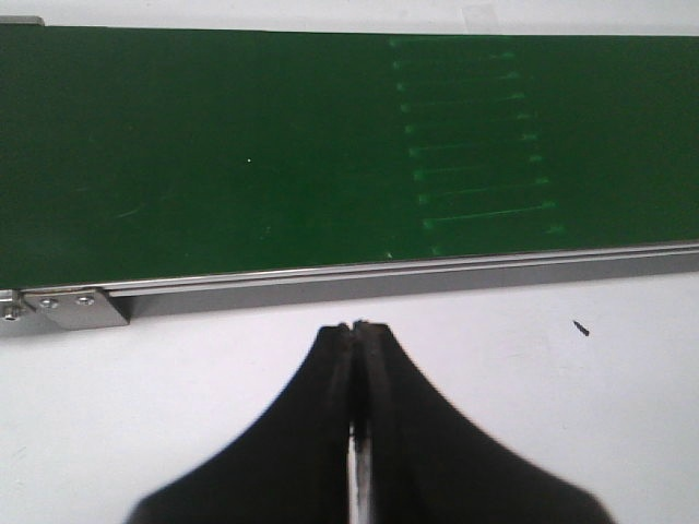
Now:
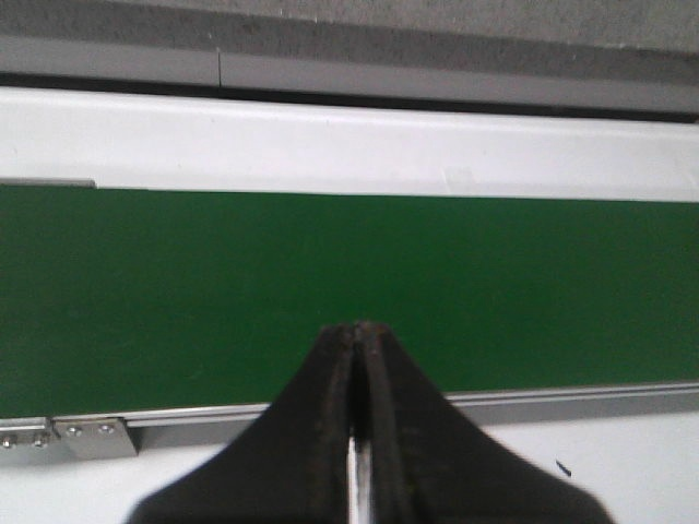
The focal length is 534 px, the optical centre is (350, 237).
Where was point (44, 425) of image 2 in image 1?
[11, 297]
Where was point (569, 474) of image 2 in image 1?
[587, 333]
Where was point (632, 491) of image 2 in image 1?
[653, 350]
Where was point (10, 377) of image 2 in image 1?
out of view
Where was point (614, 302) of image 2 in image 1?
[655, 151]
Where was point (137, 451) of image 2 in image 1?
[127, 320]
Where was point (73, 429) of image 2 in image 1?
[47, 301]
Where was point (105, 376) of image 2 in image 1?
[76, 242]
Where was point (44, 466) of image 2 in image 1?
[29, 339]
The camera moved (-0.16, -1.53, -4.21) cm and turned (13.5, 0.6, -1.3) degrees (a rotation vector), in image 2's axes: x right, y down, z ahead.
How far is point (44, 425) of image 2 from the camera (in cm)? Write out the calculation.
Match in image 1: (11, 297)
Lens distortion: small
Corrected for the turn = (11, 297) rotated by (-13.5, -0.6, 1.3) degrees = (-19, 423)
Parallax in x = -19 − 44 = -63 px
Pixels from centre = -19 − 350 = -369 px
Depth = (focal length × move right − pixels from centre × move ahead) ÷ parallax = (534 × (-0.16) − (-369) × (-4.21)) ÷ (-63) = (-85.44 − 1553.49) ÷ (-63) = -1638.93 ÷ (-63) = 26.0 cm
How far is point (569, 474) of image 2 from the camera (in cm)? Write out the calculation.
Match in image 1: (587, 333)
Lens distortion: small
Corrected for the turn = (587, 333) rotated by (-13.5, -0.6, 1.3) degrees = (594, 476)
Parallax in x = 594 − 569 = 25 px
Pixels from centre = 594 − 350 = 244 px
Depth = (focal length × move right − pixels from centre × move ahead) ÷ parallax = (534 × (-0.16) − 244 × (-4.21)) ÷ 25 = (-85.44 − (-1027.24)) ÷ 25 = 941.8 ÷ 25 = 37.7 cm
